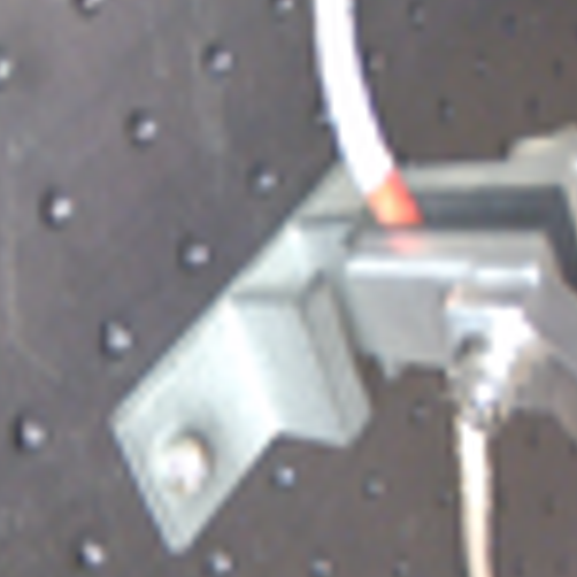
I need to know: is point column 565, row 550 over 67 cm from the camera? no
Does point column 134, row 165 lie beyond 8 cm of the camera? yes
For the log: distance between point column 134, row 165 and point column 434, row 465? Straight line: 12.2 cm.
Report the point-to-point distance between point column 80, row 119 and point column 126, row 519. It comes to 6.5 cm.
